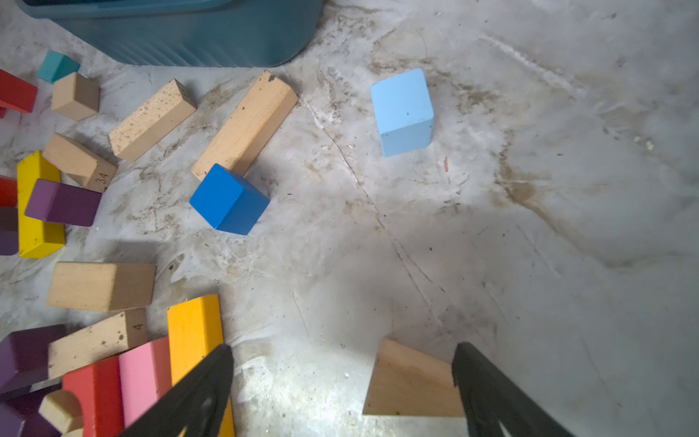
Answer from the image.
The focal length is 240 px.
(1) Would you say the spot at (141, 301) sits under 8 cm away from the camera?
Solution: No
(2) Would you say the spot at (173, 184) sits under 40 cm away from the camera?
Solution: Yes
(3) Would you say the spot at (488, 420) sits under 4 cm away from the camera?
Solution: No
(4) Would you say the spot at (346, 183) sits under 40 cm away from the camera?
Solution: Yes
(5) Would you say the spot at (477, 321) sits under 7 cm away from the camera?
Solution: No
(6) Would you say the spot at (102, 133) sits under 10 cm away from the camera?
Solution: No
